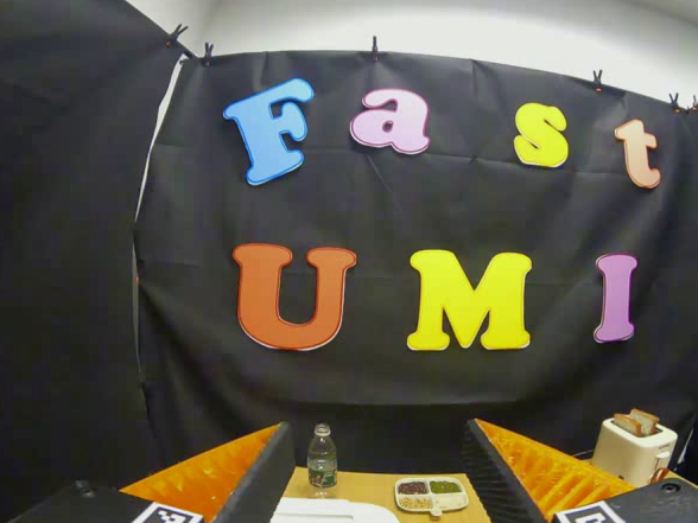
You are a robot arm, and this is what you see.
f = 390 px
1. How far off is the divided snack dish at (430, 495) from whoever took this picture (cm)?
I'd estimate 64.2 centimeters.
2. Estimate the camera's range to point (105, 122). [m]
Around 0.782 meters.
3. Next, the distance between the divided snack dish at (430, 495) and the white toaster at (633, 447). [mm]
Around 445 millimeters, point to point.
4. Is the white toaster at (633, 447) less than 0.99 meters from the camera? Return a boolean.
true
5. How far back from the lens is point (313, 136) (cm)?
That's 101.3 centimeters.
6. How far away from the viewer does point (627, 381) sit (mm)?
Around 805 millimeters.
